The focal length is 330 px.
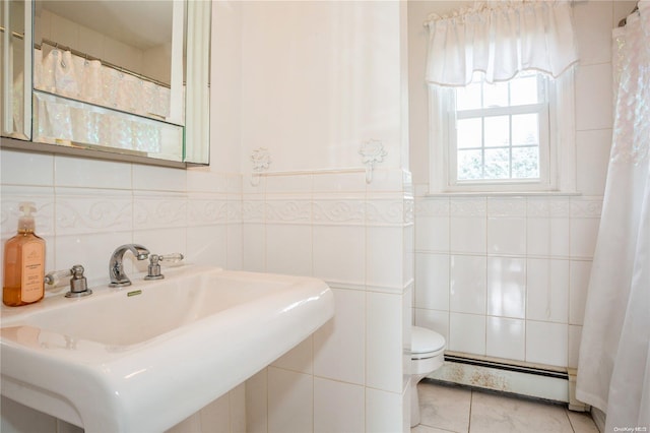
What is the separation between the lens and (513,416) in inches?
69.1

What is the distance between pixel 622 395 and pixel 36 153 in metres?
2.21

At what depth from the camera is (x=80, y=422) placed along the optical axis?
42cm

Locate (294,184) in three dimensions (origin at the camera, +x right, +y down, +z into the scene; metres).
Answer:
(-0.12, -0.12, 1.27)

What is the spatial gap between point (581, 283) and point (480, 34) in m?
1.56

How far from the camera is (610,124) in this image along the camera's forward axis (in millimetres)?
1799

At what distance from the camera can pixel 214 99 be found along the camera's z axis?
1.23 meters

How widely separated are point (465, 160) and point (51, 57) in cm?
210

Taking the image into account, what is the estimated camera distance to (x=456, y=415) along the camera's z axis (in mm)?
1771

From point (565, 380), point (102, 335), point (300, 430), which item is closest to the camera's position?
point (102, 335)

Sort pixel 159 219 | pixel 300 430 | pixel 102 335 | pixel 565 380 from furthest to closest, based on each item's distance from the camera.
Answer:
pixel 565 380 > pixel 300 430 > pixel 159 219 > pixel 102 335

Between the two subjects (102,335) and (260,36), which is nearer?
(102,335)

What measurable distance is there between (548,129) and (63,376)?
7.87ft

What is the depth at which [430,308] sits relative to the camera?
218 centimetres

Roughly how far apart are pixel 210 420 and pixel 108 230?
763 mm

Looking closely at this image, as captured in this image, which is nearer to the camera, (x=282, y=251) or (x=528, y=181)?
(x=282, y=251)

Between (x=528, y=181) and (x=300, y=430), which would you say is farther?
(x=528, y=181)

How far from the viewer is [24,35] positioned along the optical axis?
67cm

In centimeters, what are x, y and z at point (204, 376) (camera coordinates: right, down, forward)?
(-17, 23, 48)

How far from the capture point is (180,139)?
102cm

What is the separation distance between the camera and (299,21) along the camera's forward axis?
1268 millimetres

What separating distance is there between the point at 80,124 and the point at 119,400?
2.17 feet

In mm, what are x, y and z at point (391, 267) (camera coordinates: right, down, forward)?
(221, 170, 1101)
